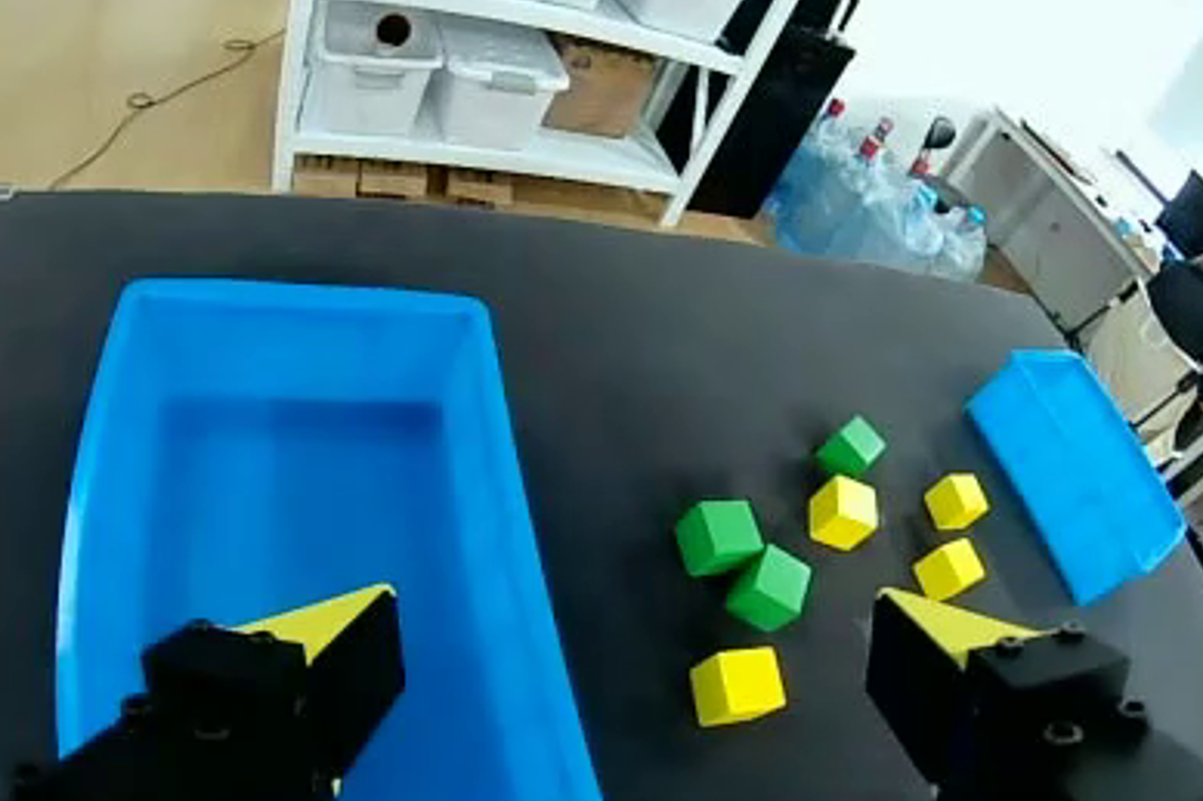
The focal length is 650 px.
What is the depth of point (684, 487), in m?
0.358
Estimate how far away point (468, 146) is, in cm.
150.5
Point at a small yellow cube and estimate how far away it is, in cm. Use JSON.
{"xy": [950, 570], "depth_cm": 35.9}
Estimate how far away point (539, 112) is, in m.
1.496
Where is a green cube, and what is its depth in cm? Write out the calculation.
Pixel: (715, 533)
Opposite edges: (678, 548), (754, 523)
Span in the image = √((754 - 678)² + (548 - 523)²) = 80 px
Physical span ≈ 4.1 cm
Distance = focal length × physical span / span in the image = 650 × 4.1 / 80 = 33.3 cm
